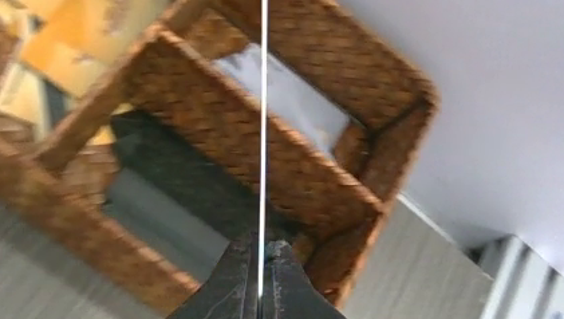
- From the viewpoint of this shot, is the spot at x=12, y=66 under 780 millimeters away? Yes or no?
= yes
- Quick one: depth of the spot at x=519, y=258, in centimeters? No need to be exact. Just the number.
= 44
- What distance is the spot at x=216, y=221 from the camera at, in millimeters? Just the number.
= 341
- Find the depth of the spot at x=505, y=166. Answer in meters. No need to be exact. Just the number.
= 0.40
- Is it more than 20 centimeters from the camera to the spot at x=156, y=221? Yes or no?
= yes
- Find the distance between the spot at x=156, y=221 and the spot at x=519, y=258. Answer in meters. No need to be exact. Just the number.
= 0.28
